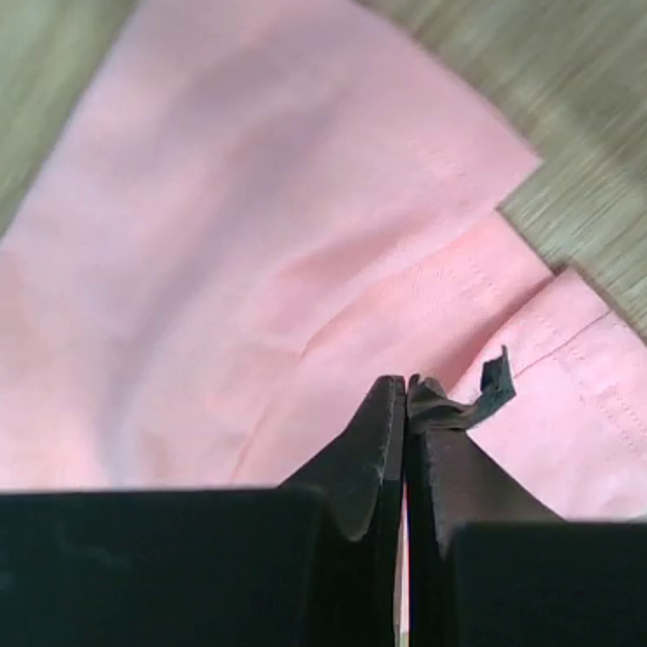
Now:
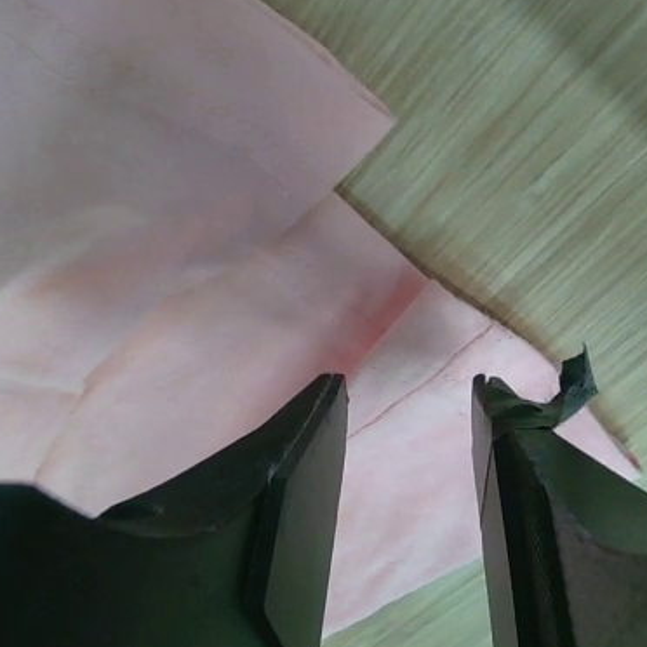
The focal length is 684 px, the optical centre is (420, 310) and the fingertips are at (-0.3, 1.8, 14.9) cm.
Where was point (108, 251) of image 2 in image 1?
[342, 247]
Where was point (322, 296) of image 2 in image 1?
[478, 285]
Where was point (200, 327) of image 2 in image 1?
[391, 307]
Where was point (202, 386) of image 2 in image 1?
[385, 355]
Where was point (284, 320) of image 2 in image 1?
[449, 303]
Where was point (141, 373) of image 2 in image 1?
[344, 342]
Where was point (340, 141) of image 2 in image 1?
[504, 174]
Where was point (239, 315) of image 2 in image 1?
[418, 298]
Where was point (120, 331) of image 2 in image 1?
[338, 306]
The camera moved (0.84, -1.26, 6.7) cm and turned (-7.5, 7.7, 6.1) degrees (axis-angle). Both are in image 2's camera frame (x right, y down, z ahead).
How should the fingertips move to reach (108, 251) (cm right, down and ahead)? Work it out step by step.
Match in image 1: (342, 247)
Lens distortion: small
Without the rotation = (342, 247) rotated by (7.5, -7.7, -6.1) degrees = (233, 166)
Disparity in x = 233 − 108 = 125 px
Pixels from centre = 233 − 420 = -187 px
Depth = (focal length × move right − pixels from centre × move ahead) / disparity = (684 × 0.84 − (-187) × 6.7) / 125 = (574.56 − (-1252.9)) / 125 = 1827.46 / 125 = 14.6 cm
Right of the camera = (x − centre x) × depth / focal length = (108 − 420) × 14.6 / 684 = -6.7 cm
Down from the camera = (y − centre y) × depth / focal length = (251 − 310) × 14.6 / 684 = -1.3 cm
From the fingertips = (right, down, depth) − fingertips = (-6.7, -1.3, 14.6) − (-0.3, 1.8, 14.9) = (-6.4, -3.1, -0.3) cm
Would closing now pinch that exact spot? no
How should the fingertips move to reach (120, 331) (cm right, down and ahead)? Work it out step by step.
Match in image 1: (338, 306)
Lens distortion: small
Without the rotation = (338, 306) rotated by (7.5, -7.7, -6.1) degrees = (237, 229)
Disparity in x = 237 − 120 = 117 px
Pixels from centre = 237 − 420 = -183 px
Depth = (focal length × move right − pixels from centre × move ahead) / disparity = (684 × 0.84 − (-183) × 6.7) / 117 = (574.56 − (-1226.1)) / 117 = 1800.66 / 117 = 15.4 cm
Right of the camera = (x − centre x) × depth / focal length = (120 − 420) × 15.4 / 684 = -6.8 cm
Down from the camera = (y − centre y) × depth / focal length = (331 − 310) × 15.4 / 684 = 0.5 cm
From the fingertips = (right, down, depth) − fingertips = (-6.8, 0.5, 15.4) − (-0.3, 1.8, 14.9) = (-6.5, -1.3, 0.5) cm
Would closing now pinch that exact spot? no
